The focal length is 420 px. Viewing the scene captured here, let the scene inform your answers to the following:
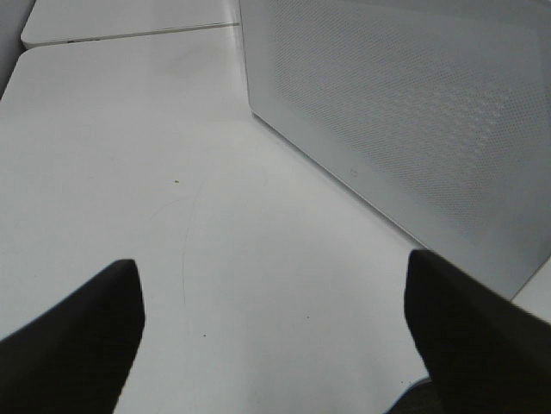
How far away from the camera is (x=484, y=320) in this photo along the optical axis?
83 mm

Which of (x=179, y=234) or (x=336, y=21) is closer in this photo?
(x=336, y=21)

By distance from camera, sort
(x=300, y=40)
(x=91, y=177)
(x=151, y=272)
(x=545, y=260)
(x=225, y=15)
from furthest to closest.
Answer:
(x=225, y=15)
(x=91, y=177)
(x=151, y=272)
(x=300, y=40)
(x=545, y=260)

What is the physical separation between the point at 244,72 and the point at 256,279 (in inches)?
13.51

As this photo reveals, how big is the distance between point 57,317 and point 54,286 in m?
0.369

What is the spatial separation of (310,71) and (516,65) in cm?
19.2

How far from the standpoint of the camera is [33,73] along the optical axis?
0.652 m

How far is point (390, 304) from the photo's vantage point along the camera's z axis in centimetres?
38.1

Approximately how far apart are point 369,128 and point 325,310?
16.6 centimetres

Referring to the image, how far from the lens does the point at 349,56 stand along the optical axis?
34.8 centimetres

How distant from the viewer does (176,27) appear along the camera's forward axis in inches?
28.28

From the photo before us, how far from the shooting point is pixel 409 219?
0.405m

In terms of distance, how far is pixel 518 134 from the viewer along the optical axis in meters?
0.263

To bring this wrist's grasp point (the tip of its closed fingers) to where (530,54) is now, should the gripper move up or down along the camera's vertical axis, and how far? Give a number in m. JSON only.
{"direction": "up", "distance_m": 0.104}

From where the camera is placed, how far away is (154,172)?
0.503 m

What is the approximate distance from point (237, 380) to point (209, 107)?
357 mm

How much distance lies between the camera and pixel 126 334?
110mm

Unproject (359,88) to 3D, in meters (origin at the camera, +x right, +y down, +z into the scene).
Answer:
(0.072, -0.084, 0.358)

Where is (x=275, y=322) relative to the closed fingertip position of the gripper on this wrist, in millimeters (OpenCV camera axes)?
(1, 86, 254)

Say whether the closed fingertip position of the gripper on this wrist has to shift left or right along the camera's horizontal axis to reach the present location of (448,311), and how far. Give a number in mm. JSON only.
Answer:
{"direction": "right", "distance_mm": 40}

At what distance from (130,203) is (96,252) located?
2.60 inches

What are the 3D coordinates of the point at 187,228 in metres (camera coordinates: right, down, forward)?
(-0.091, 0.043, 0.447)

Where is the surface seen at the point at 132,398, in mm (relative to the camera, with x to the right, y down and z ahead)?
(-112, 167, 340)

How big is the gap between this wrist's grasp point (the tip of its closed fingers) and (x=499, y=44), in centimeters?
21.1

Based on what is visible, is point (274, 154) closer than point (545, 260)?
No

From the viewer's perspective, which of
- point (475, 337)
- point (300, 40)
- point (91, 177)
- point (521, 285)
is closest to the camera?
point (475, 337)

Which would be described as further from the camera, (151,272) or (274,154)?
(274,154)
